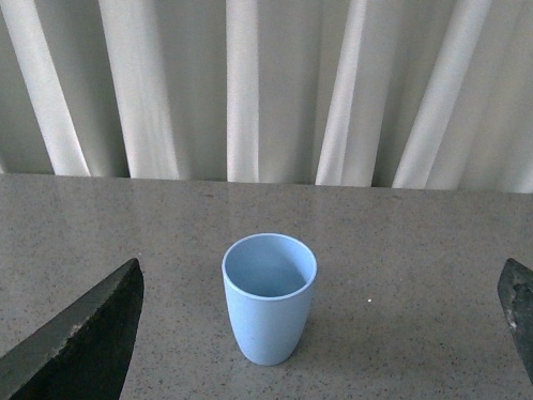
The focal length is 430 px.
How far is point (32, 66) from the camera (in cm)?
56.1
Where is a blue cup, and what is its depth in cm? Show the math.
Position in the image: (269, 268)
Opposite edges: (269, 233), (269, 365)
Apparent size = 365 - 233 = 132 px
Real size ~ 11.9 cm
Distance from the camera = focal length * real size / apparent size = 430 * 11.9 / 132 = 38.8 cm
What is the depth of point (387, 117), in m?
0.620
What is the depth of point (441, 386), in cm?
37.9
